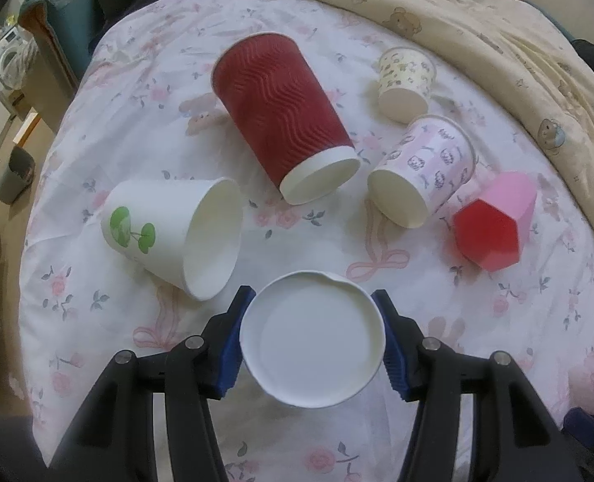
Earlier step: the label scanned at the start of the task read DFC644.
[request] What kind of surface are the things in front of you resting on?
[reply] They are on a white fabric sheet printed with pink flowers and bows.
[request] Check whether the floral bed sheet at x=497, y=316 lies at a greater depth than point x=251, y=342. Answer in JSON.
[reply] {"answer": true}
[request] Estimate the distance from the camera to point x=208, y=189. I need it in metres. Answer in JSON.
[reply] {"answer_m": 0.118}
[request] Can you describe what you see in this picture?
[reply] My gripper is around a white round object, with several cups of different colours and patterns lying on a flowery cloth beyond it.
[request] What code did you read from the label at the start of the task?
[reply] DFC644
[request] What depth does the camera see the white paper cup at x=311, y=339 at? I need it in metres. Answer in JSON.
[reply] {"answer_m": 0.085}
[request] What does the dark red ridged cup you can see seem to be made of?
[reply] Paper or cardboard
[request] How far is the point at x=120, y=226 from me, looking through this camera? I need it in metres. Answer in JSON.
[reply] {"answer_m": 0.122}
